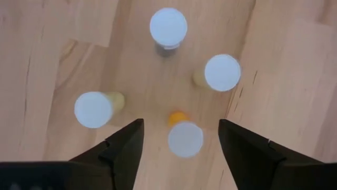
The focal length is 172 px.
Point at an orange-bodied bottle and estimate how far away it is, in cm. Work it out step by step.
Position in the image: (184, 138)
Edge pixels: (168, 134), (202, 134)
Apparent size = 202 - 168 = 34 px
True size: about 2.5 cm
Distance = focal length * true size / apparent size = 172 * 2.5 / 34 = 12.6 cm
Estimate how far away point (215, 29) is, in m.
0.180
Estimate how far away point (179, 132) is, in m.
0.124
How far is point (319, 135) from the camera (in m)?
0.193
